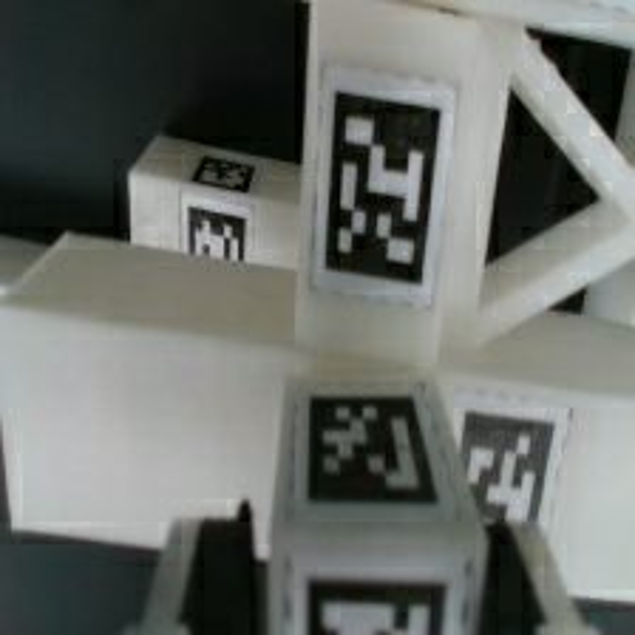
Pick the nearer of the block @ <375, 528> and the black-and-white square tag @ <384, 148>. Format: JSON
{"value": "block"}

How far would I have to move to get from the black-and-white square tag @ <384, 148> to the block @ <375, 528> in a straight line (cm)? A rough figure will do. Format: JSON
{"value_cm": 4}

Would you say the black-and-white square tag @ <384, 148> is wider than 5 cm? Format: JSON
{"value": false}

